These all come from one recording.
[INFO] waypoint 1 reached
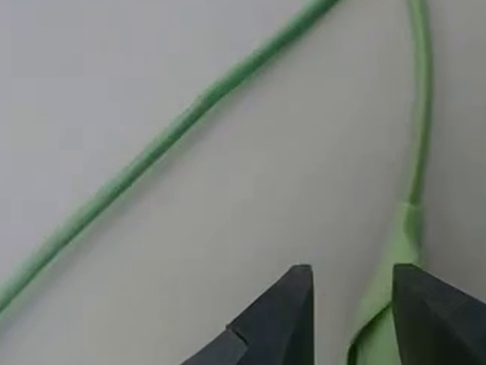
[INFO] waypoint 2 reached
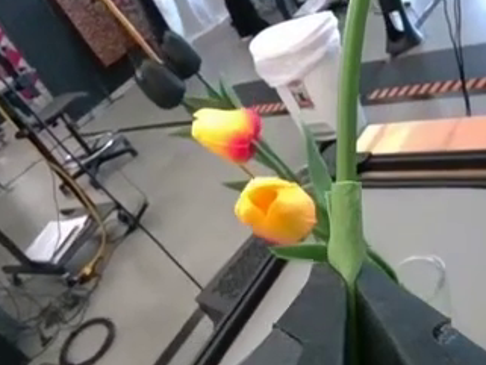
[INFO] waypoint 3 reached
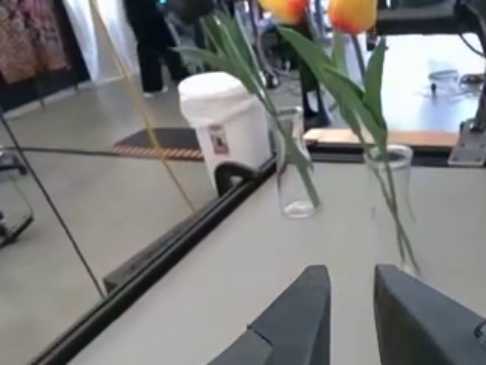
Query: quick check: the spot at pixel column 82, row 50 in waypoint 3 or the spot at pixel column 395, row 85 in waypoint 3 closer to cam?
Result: the spot at pixel column 395, row 85 in waypoint 3
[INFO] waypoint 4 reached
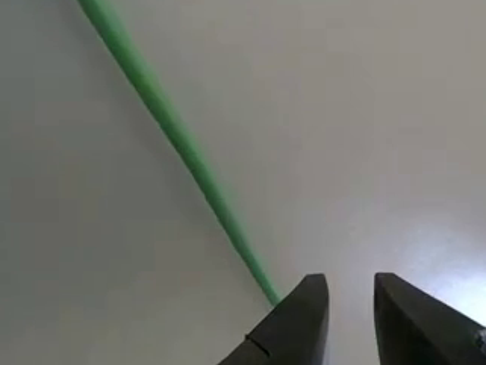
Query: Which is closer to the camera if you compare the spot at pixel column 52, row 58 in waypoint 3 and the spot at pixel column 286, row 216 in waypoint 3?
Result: the spot at pixel column 286, row 216 in waypoint 3
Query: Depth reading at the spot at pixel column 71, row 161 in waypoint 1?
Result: about 0.160 m
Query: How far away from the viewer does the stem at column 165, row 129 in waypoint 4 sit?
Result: about 0.119 m
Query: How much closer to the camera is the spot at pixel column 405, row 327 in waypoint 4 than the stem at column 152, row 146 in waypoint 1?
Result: 0.074 m
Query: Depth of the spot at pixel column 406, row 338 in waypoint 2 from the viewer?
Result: about 0.068 m
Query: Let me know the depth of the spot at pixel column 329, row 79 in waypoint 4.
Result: about 0.142 m
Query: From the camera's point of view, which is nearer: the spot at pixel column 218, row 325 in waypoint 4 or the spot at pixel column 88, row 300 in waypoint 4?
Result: the spot at pixel column 88, row 300 in waypoint 4
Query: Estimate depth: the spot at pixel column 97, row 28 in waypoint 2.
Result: about 5.188 m
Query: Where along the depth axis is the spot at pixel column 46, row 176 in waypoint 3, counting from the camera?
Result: about 3.574 m
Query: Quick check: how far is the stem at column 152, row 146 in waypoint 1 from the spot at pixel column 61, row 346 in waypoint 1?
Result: about 0.069 m
